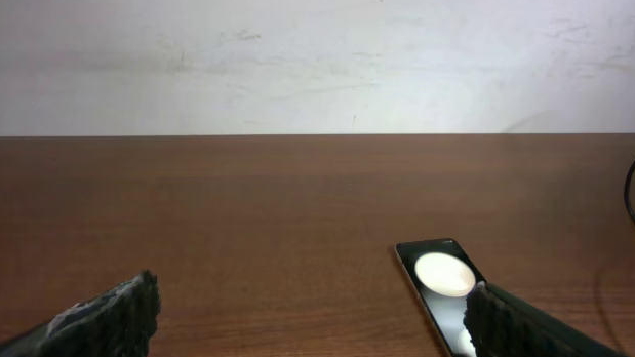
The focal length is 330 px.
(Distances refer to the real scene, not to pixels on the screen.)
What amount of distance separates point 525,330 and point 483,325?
21mm

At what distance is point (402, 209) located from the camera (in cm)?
42.4

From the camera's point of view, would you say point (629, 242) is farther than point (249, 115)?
No

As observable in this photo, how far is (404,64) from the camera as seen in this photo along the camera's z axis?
1.883 ft

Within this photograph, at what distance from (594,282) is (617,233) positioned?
0.381 ft

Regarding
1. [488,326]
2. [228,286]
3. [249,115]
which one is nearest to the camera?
[488,326]

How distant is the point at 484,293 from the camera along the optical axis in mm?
90

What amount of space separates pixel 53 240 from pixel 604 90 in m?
0.907

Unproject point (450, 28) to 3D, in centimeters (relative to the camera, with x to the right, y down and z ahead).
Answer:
(22.2, -25.0, 55.1)

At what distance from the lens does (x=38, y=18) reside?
487 mm

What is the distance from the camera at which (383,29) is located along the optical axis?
21.36 inches

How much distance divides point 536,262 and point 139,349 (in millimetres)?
382

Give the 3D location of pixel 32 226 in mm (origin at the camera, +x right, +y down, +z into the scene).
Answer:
(-321, 54, 372)

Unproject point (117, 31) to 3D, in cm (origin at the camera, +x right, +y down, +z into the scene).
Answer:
(-30.5, -22.5, 50.6)

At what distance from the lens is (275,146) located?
0.576m

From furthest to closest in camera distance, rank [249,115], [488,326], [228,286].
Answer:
[249,115] → [228,286] → [488,326]

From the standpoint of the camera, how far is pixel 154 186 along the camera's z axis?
451 millimetres

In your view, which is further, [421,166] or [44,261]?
[421,166]

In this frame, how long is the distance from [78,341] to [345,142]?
54.9 cm

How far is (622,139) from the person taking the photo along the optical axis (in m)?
0.647

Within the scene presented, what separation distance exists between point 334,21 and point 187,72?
254 mm

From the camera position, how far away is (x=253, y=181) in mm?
474

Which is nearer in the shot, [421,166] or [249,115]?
[421,166]
